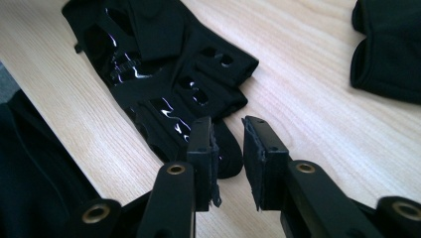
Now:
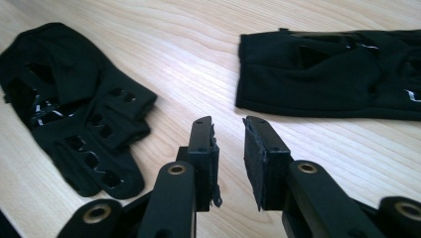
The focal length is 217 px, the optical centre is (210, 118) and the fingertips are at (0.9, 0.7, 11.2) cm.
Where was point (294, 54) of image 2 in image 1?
out of view
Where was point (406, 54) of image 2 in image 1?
out of view
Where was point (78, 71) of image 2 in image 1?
[162, 24]
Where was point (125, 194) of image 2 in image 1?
[226, 173]
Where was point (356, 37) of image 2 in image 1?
out of view
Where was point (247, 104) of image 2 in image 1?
[372, 84]
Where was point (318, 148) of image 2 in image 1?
out of view
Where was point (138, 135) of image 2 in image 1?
[236, 106]
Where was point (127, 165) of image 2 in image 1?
[225, 138]
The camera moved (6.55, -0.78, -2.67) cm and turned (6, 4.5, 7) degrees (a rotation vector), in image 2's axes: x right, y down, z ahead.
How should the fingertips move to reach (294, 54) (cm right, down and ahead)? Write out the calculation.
In image 1: out of view, so can't triangulate
Depth ≈ 19.2 cm
Right of the camera ≈ 7.5 cm
Down from the camera ≈ -5.8 cm
Offset = (right, down, depth) - fingertips = (7.5, -5.8, 19.2) - (0.9, 0.7, 11.2) = (6.6, -6.5, 8.0) cm
Between the fingers? no
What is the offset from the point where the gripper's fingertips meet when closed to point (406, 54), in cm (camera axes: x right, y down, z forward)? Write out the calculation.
In image 1: out of view, so can't triangulate
Depth ≈ 18.6 cm
Right of the camera ≈ 17.0 cm
Down from the camera ≈ -5.6 cm
Offset = (right, down, depth) - fingertips = (17.0, -5.6, 18.6) - (0.9, 0.7, 11.2) = (16.1, -6.3, 7.4) cm
Between the fingers? no
